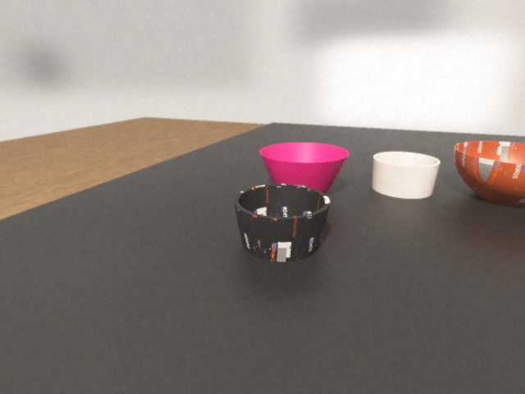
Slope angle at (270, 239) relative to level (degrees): 82 degrees
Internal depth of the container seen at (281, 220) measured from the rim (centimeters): 4.3 cm
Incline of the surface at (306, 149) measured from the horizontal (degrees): 69 degrees
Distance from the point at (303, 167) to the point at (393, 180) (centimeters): 13.9 cm
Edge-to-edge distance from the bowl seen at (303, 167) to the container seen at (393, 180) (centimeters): 4.9 cm
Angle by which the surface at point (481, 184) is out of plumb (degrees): 36 degrees
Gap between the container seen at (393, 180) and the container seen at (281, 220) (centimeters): 15.7 cm
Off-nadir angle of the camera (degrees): 69 degrees
